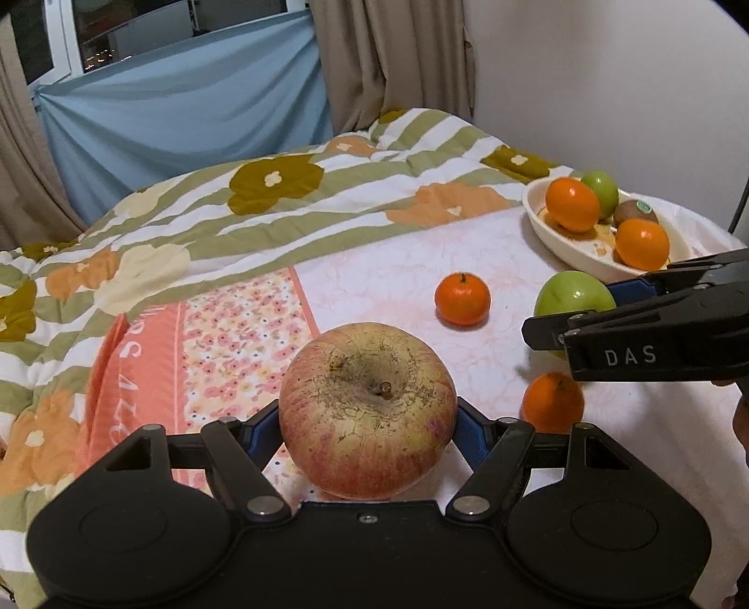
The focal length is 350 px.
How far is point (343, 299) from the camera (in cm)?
27.3
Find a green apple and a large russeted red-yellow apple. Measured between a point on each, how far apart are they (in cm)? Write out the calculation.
Green apple: pixel (599, 182), depth ≈ 30.1 cm
Large russeted red-yellow apple: pixel (368, 400), depth ≈ 11.4 cm
Difference across the image ≈ 31.3 cm
Depth difference = 30.1 - 11.4 = 18.7 cm
Distance = √(difference across the image² + depth difference²) = √(31.3² + 18.7²) = 36.5 cm
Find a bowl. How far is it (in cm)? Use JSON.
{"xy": [581, 252], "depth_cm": 23.9}
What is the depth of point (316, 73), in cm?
115.1
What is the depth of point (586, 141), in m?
0.872
